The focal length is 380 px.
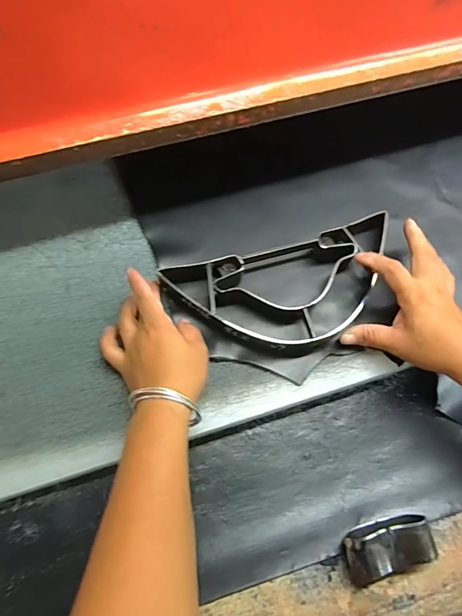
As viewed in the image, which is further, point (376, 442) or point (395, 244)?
point (395, 244)

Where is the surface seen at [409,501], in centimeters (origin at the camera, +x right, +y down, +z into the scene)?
(17.5, 19.0, 37.2)

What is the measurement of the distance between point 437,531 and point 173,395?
0.951ft

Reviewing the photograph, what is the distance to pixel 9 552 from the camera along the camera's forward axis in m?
0.36

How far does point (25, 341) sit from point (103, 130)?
0.770 ft

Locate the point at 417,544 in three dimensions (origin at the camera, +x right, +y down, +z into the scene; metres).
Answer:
(0.164, 0.208, 0.334)

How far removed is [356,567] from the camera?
0.33m

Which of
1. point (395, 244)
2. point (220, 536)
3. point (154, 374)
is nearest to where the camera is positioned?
point (154, 374)

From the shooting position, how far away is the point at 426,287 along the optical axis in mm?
377

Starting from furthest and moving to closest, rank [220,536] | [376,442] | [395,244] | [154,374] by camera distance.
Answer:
[395,244], [376,442], [220,536], [154,374]

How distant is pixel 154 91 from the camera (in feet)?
1.15

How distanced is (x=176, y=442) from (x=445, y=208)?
0.43 meters

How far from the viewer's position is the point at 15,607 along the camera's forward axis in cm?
34.0

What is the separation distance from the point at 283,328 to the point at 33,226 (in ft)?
1.21

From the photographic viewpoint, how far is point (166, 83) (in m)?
0.35

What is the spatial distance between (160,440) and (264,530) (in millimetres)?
157

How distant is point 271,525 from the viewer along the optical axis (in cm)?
37.3

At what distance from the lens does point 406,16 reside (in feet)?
1.19

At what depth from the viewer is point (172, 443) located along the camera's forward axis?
31.1cm

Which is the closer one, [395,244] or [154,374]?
[154,374]

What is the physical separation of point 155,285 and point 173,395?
14.5 cm

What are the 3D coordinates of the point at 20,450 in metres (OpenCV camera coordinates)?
(-0.204, 0.138, 0.367)

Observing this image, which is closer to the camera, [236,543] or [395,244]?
[236,543]
